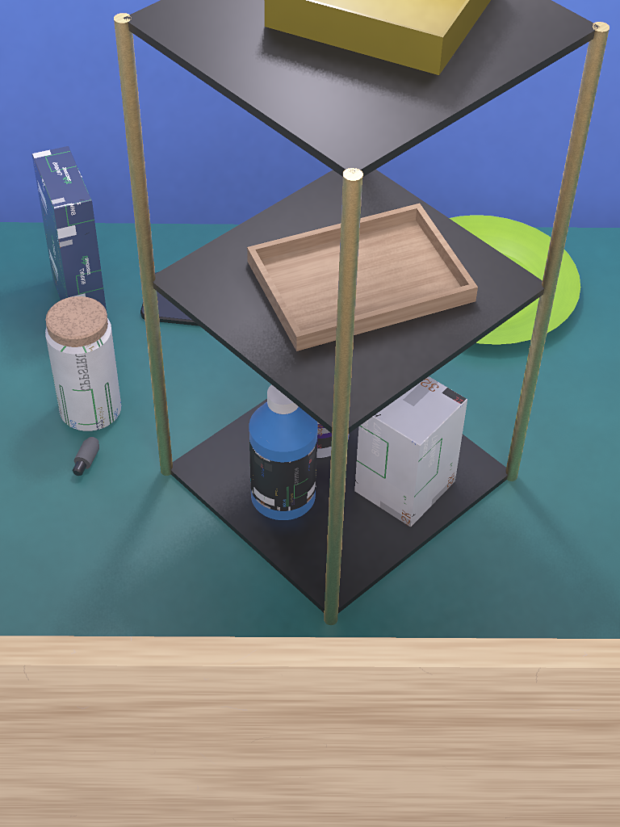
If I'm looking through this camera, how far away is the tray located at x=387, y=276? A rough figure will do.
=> 1.2 m
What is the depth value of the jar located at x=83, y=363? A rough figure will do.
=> 1.4 m
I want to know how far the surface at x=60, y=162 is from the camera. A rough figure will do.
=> 1.5 m
